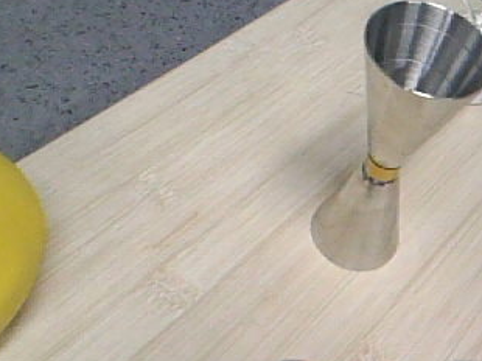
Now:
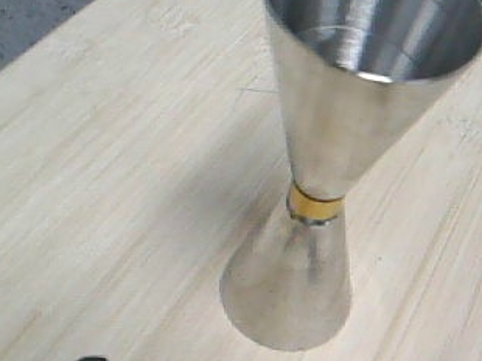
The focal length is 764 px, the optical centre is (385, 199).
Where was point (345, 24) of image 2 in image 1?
[413, 58]
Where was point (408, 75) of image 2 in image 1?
[445, 94]
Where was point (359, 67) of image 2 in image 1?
[417, 86]
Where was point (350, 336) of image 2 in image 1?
[391, 269]
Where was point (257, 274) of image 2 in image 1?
[335, 213]
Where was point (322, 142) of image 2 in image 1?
[385, 128]
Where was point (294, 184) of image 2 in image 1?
[369, 156]
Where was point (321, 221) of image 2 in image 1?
[382, 183]
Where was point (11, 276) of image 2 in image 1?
[184, 187]
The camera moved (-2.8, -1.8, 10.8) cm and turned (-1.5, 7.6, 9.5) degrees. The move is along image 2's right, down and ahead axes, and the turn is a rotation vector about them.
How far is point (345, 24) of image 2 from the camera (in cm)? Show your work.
In image 1: (413, 58)
Lens distortion: small
Corrected for the turn = (413, 58) rotated by (1.5, -7.6, -9.5) degrees = (286, 42)
Parallax in x = 286 - 345 = -59 px
Pixels from centre = 286 - 385 = -99 px
Depth = (focal length × move right - pixels from centre × move ahead) / parallax = (764 × (-2.8) - (-99) × 10.8) / (-59) = (-2139.2 - (-1069.2)) / (-59) = -1070 / (-59) = 18.1 cm
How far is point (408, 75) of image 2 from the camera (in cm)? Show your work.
In image 1: (445, 94)
Lens distortion: small
Corrected for the turn = (445, 94) rotated by (1.5, -7.6, -9.5) degrees = (324, 74)
Parallax in x = 324 - 408 = -84 px
Pixels from centre = 324 - 385 = -61 px
Depth = (focal length × move right - pixels from centre × move ahead) / parallax = (764 × (-2.8) - (-61) × 10.8) / (-84) = (-2139.2 - (-658.8)) / (-84) = -1480.4 / (-84) = 17.6 cm
